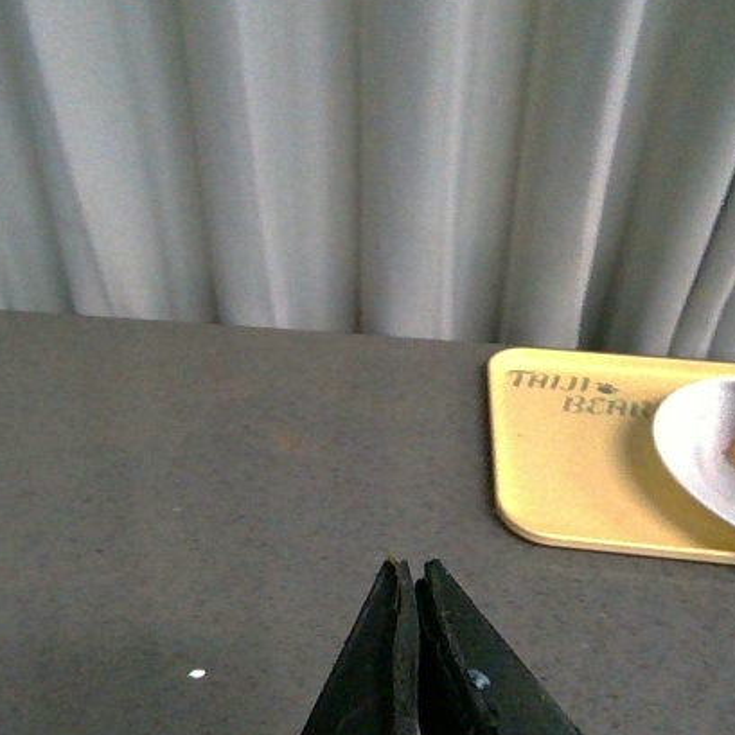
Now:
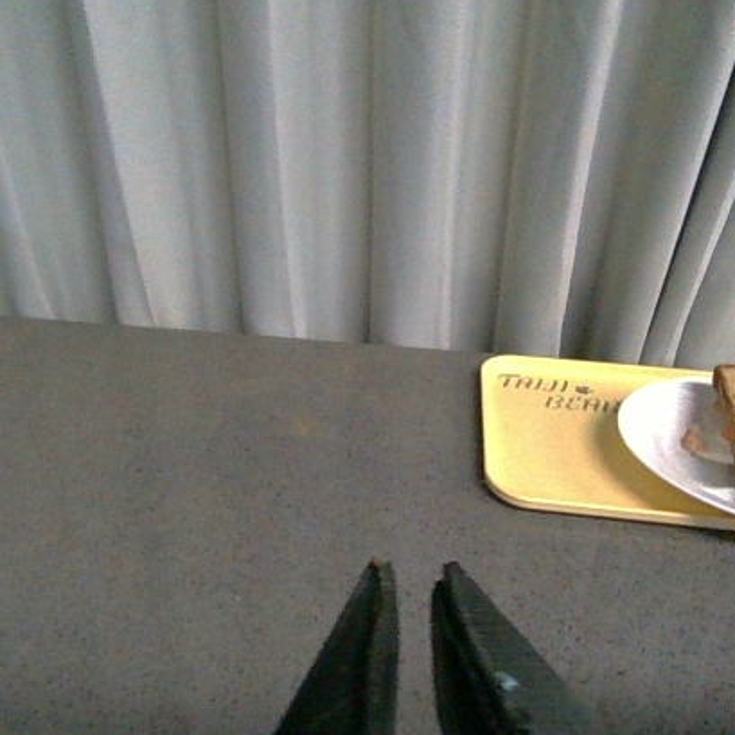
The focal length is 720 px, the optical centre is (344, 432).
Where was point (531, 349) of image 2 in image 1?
[545, 337]
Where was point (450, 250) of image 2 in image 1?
[451, 227]
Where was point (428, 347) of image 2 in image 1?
[427, 338]
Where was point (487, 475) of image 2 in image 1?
[499, 501]
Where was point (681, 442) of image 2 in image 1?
[726, 456]
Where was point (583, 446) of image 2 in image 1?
[609, 462]
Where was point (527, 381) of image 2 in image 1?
[542, 379]
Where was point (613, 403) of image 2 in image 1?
[643, 406]
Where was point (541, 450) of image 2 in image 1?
[561, 466]
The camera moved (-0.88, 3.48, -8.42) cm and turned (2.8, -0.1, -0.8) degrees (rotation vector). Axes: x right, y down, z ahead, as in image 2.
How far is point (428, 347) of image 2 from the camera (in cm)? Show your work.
In image 1: (427, 338)
Lens distortion: small
Corrected for the turn = (427, 338) rotated by (-2.8, 0.1, 0.8) degrees = (429, 375)
Disparity in y = 375 − 347 = 28 px
Pixels from centre = 375 − 432 = -57 px
Depth = (focal length × move down − pixels from centre × move ahead) ÷ disparity = (720 × 3.48 − (-57) × (-8.42)) ÷ 28 = (2505.6 − 479.94) ÷ 28 = 2025.66 ÷ 28 = 72.3 cm
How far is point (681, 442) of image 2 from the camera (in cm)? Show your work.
In image 1: (726, 456)
Lens distortion: small
Corrected for the turn = (726, 456) rotated by (-2.8, 0.1, 0.8) degrees = (728, 497)
Disparity in y = 497 − 442 = 55 px
Pixels from centre = 497 − 432 = 65 px
Depth = (focal length × move down − pixels from centre × move ahead) ÷ disparity = (720 × 3.48 − 65 × (-8.42)) ÷ 55 = (2505.6 − (-547.3)) ÷ 55 = 3052.9 ÷ 55 = 55.5 cm
